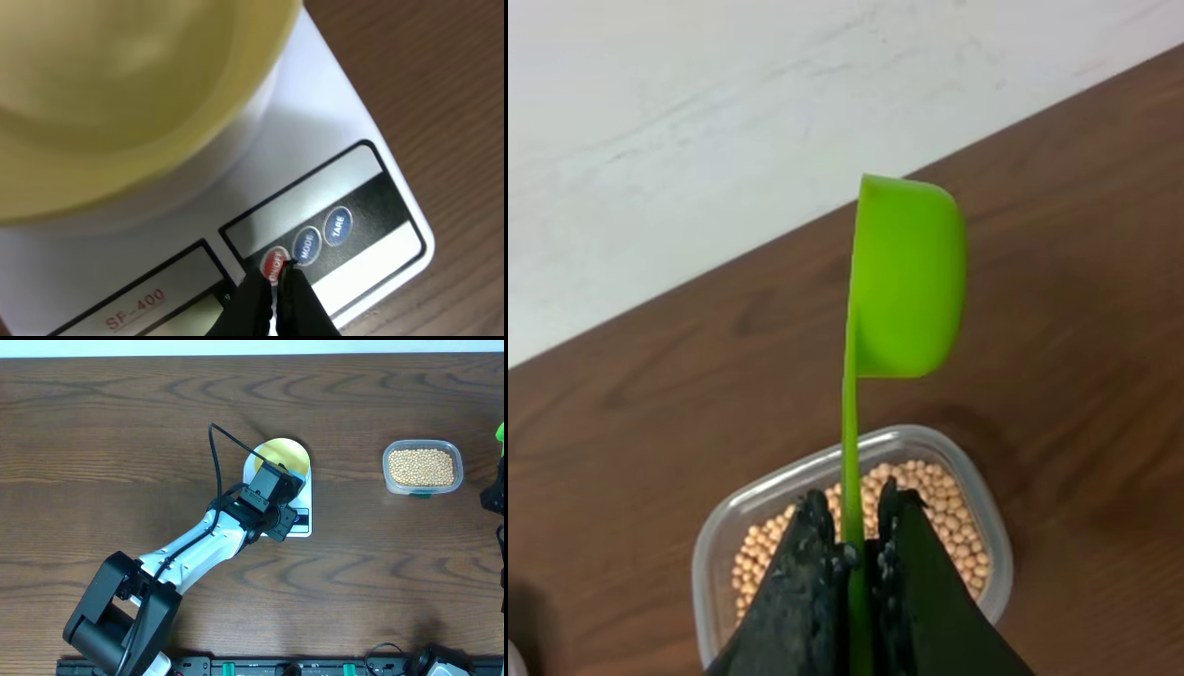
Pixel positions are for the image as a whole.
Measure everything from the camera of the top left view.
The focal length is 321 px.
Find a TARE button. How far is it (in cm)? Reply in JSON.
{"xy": [339, 225], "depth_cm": 12.5}
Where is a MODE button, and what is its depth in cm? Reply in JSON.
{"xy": [304, 244], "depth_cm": 12.3}
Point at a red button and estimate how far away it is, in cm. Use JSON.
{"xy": [273, 262], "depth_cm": 12.1}
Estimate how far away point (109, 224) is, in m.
0.111
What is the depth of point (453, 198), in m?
0.151
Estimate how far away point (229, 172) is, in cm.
11.7
